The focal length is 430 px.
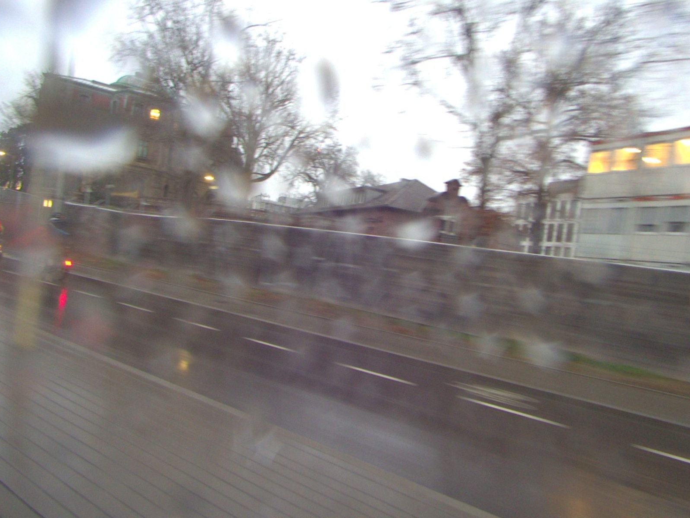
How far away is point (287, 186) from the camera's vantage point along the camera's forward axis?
69.2 meters

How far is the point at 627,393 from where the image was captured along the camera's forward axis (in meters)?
7.06

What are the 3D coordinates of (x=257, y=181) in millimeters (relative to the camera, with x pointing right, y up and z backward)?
(-11500, 9729, -56489)

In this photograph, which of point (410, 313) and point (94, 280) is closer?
point (410, 313)

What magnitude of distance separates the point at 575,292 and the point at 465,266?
2485mm

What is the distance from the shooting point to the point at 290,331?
905 cm

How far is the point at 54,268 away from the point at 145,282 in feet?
7.96

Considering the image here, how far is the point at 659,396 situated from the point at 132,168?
66406mm

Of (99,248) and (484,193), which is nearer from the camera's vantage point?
(484,193)

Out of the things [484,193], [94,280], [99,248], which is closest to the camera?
[94,280]

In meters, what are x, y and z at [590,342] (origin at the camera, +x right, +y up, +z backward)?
(5.31, -1.74, -9.12)

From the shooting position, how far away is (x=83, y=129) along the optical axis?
2405 inches

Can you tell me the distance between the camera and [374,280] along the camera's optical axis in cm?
1183

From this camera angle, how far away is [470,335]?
10.4 metres

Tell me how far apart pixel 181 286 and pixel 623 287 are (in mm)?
11988

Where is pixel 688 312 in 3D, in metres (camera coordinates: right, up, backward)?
(6.74, -1.01, -8.30)

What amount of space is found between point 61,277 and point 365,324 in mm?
9067

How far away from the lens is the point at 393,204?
39.0 meters

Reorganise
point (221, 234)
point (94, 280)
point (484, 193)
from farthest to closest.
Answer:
point (484, 193) → point (221, 234) → point (94, 280)

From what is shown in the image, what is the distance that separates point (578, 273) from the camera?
9316 millimetres

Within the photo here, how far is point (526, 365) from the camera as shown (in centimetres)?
815

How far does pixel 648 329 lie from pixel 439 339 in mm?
4216

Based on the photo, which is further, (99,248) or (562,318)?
(99,248)
